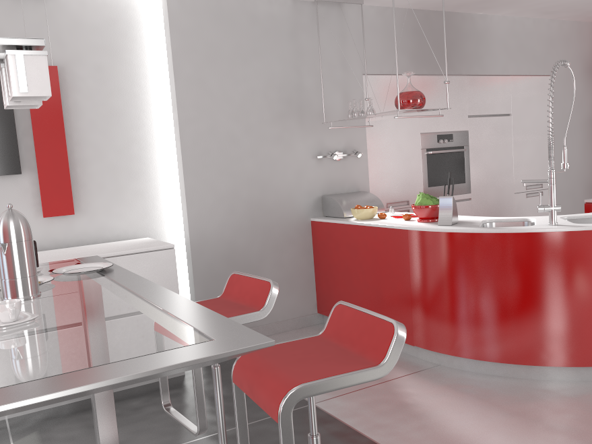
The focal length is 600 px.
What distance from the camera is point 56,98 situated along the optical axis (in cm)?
401

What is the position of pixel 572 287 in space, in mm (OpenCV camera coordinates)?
(1517, 359, 3281)

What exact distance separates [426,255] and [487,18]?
312 centimetres

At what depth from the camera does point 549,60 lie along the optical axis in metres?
6.20

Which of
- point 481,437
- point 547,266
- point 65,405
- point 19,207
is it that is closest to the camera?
point 481,437

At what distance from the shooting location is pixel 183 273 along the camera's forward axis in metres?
4.57

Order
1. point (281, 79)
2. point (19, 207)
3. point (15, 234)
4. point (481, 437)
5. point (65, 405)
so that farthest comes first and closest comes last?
point (281, 79) → point (19, 207) → point (65, 405) → point (481, 437) → point (15, 234)

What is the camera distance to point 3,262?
174cm

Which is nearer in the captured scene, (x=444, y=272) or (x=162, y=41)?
(x=444, y=272)

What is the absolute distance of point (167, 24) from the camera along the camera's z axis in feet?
13.9

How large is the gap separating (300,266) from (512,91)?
9.50 feet

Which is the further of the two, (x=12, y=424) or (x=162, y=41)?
(x=162, y=41)

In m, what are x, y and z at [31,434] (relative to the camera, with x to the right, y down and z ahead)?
(-1.42, 1.14, 3.18)

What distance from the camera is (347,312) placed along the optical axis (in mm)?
2010

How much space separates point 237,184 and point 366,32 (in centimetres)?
175

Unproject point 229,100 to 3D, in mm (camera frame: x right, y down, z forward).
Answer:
(-497, -903, 4464)

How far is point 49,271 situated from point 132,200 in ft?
7.05

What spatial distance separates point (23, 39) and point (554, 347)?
303 centimetres

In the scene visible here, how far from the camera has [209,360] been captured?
3.63ft

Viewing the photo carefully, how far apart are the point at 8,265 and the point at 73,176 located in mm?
2546

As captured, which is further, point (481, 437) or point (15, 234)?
point (481, 437)

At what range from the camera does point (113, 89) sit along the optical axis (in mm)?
4247

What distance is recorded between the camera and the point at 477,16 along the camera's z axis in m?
5.67
